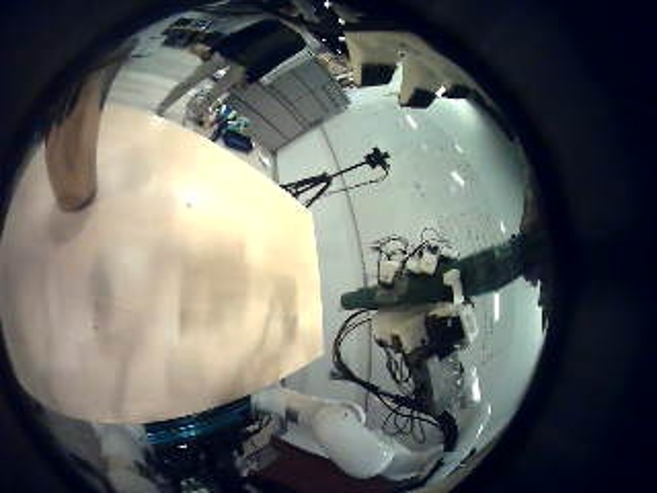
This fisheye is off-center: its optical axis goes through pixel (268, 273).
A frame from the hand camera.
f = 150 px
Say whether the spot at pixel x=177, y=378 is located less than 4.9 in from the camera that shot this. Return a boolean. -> false
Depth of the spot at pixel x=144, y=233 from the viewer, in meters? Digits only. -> 0.213
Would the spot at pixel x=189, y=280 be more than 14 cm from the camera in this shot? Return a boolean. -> true
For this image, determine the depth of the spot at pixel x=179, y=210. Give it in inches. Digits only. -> 10.5
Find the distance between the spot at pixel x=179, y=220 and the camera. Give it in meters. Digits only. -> 0.264
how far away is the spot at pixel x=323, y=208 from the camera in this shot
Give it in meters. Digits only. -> 1.194
